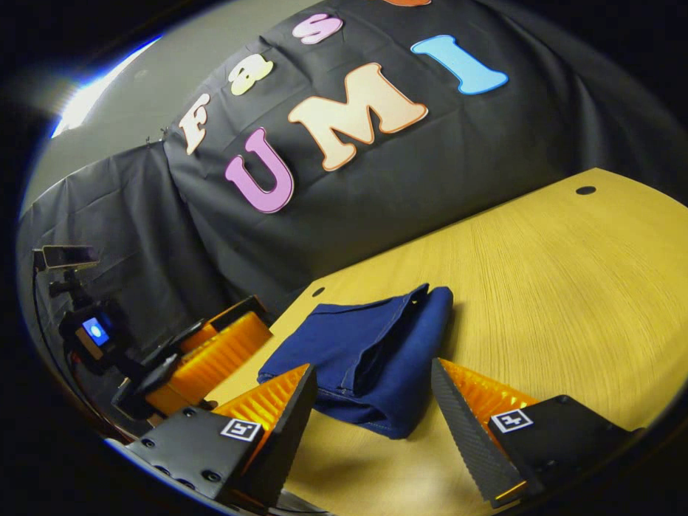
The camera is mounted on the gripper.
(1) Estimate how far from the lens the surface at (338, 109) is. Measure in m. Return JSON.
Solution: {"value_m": 0.61}
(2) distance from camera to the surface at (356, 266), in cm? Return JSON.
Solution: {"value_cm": 86}
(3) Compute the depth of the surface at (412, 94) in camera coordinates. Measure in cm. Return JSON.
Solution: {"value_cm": 50}
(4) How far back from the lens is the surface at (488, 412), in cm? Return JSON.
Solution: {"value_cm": 7}
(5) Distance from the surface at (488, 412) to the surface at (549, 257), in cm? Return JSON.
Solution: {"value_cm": 34}
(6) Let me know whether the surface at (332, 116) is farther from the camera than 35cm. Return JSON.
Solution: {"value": true}
